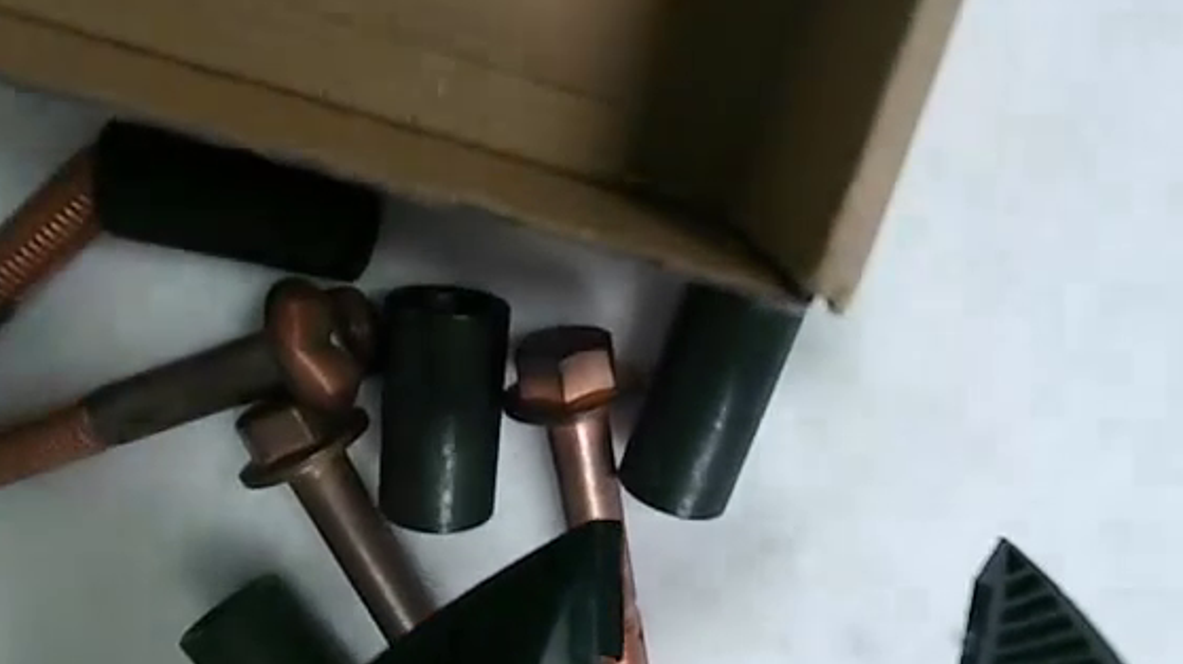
- Check whether the width of the black sleeve is under 4 centimetres. (yes/no)
- yes
- Estimate the physical length of the black sleeve from the picture. In cm, please.
- ~3.7 centimetres
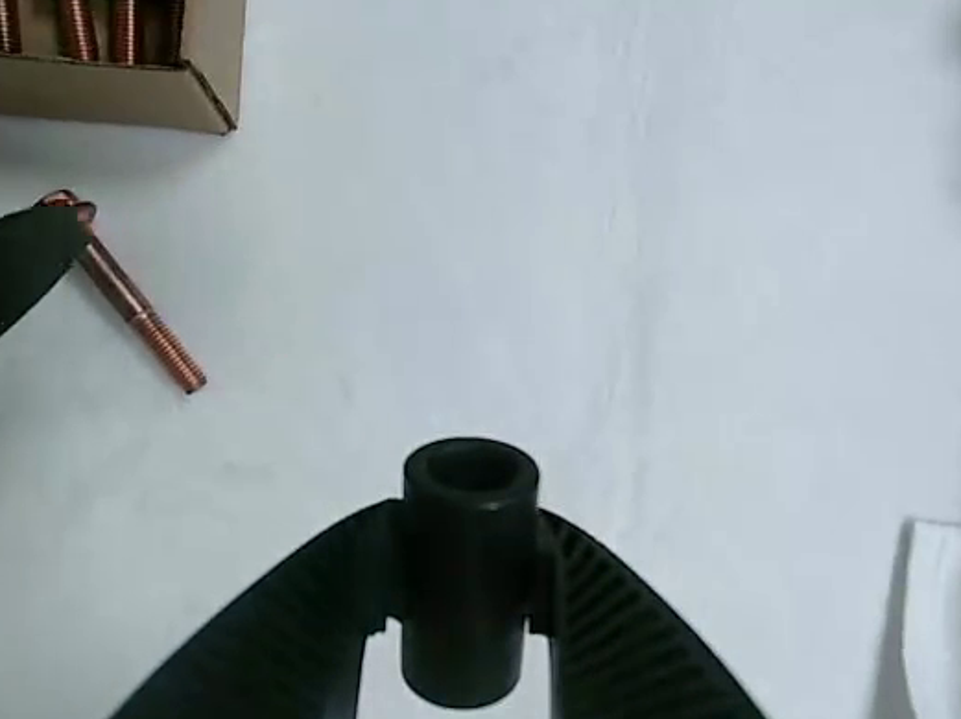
- Check whether the width of the short black plastic sleeve is under 1 centimetre. (yes/no)
- no
- Estimate the physical length of the short black plastic sleeve from the picture. In cm, please.
- ~4.2 centimetres
